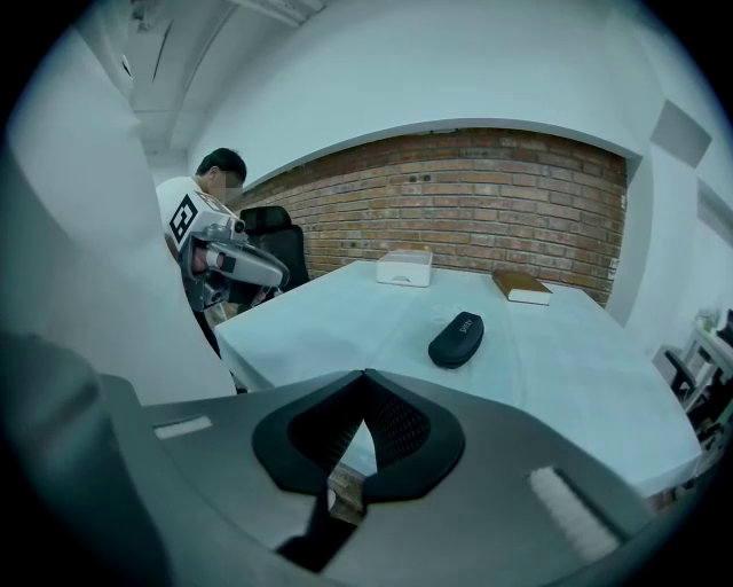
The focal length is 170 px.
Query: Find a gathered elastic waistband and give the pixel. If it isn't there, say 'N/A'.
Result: N/A
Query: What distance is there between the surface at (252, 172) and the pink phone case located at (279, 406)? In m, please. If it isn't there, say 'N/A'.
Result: N/A
